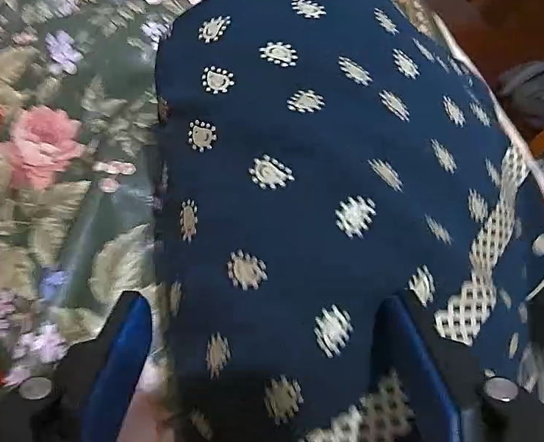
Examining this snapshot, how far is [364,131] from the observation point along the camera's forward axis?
0.143 m

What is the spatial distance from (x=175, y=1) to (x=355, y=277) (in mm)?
227

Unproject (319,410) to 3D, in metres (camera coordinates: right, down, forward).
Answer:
(0.012, 0.049, 0.108)

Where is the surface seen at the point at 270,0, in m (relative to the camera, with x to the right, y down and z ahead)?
(0.000, -0.087, 0.164)

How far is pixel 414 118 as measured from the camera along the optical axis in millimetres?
155

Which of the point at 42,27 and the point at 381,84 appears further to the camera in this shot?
the point at 42,27

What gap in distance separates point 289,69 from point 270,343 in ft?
0.296

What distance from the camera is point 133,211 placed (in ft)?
0.638

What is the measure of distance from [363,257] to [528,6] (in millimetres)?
2077

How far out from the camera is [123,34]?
239 mm

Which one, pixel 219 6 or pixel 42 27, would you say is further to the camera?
pixel 42 27

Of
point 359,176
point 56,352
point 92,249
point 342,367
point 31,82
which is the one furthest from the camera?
point 31,82

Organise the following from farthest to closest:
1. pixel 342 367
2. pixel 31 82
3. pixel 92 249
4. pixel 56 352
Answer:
pixel 31 82 > pixel 92 249 > pixel 56 352 > pixel 342 367

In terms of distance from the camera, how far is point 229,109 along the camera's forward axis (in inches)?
5.67

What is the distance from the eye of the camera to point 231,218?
0.132 metres

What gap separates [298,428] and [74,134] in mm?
194

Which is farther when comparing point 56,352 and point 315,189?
point 56,352

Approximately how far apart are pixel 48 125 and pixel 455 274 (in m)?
0.220

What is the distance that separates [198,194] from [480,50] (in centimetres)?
184.9

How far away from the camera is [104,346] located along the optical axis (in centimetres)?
8.8

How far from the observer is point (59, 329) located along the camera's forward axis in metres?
0.168

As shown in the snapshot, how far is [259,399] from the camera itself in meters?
0.112

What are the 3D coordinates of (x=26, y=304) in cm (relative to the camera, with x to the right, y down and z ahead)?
(-10.6, 3.8, 17.2)
